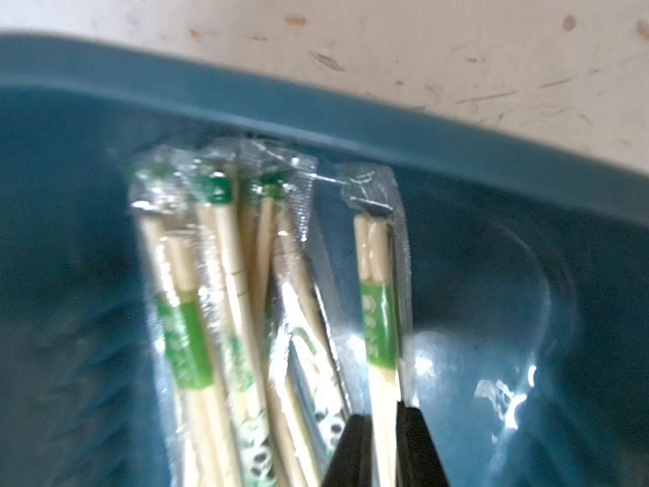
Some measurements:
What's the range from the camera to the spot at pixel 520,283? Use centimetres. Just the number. 10.0
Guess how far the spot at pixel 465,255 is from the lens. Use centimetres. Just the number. 10.1
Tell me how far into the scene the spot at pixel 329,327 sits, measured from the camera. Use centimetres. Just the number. 11.1
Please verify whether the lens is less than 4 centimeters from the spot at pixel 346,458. No.
